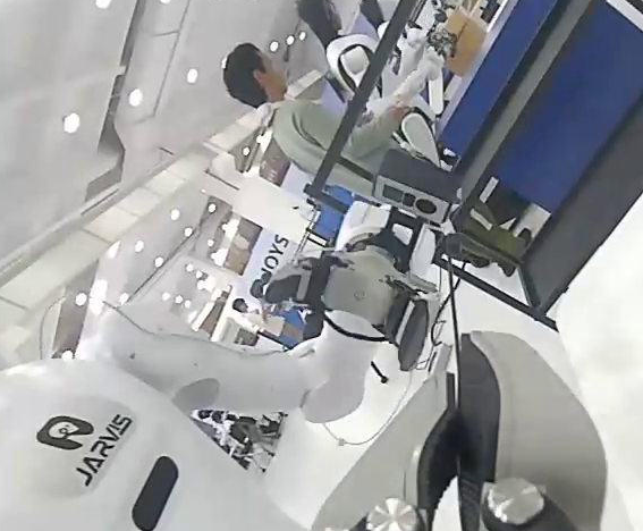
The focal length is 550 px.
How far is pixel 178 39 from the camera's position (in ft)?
20.205

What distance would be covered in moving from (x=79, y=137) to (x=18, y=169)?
704 mm

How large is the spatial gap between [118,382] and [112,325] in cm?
13.8

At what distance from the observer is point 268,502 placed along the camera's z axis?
526mm

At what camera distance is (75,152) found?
5689 millimetres

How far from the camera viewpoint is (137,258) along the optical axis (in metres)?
6.040

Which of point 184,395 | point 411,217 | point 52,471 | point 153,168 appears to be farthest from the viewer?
point 153,168

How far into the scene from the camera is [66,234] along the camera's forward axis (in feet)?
18.692

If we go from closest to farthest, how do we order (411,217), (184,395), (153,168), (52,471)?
(52,471) → (411,217) → (184,395) → (153,168)

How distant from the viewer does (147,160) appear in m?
6.504

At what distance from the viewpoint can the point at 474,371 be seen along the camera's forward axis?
0.107 m

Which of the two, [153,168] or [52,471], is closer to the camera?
[52,471]

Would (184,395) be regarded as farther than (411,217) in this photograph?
Yes

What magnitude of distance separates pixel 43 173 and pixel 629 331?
5587 millimetres

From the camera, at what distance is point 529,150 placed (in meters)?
1.663

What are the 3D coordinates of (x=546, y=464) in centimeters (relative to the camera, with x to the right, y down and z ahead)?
(4.0, 3.4, 8.6)

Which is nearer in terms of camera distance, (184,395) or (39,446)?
(39,446)

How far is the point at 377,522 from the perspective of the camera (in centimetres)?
7.8

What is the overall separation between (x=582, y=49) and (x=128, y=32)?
489.2 cm

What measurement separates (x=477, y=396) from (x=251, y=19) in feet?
23.678

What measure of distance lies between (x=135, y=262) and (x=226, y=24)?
8.863 ft

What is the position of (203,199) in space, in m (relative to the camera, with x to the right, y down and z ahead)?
(-1.128, -0.688, 6.289)

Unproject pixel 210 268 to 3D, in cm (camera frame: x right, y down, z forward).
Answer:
(-105.5, 3.1, 610.9)
